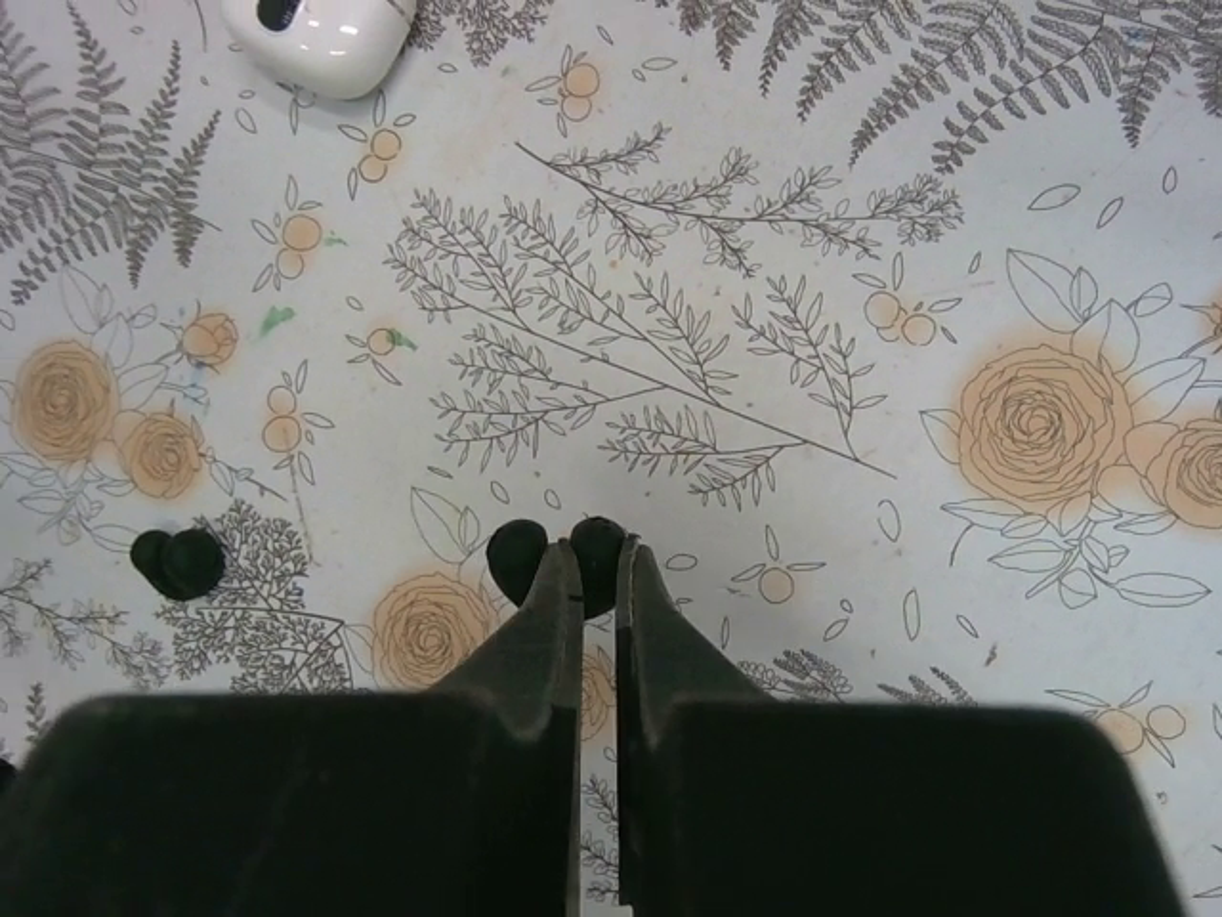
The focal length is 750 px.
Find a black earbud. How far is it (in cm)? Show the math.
Pixel: (184, 564)
Opposite edges: (138, 567), (224, 563)
Apparent size = sqrt((224 - 138)**2 + (567 - 563)**2) = 86 px
Real size ~ 2.5 cm
Distance = focal length * real size / apparent size = 750 * 2.5 / 86 = 21.8 cm
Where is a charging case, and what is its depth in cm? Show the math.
Pixel: (329, 46)
Opposite edges: (245, 49), (400, 49)
Apparent size = 400 - 245 = 155 px
Real size ~ 4.4 cm
Distance = focal length * real size / apparent size = 750 * 4.4 / 155 = 21.3 cm
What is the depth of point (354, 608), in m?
0.22
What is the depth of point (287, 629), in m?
0.22
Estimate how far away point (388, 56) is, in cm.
21.0
